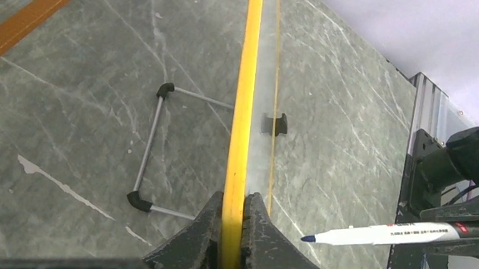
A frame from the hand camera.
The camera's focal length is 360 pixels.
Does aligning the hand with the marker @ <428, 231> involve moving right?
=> Yes
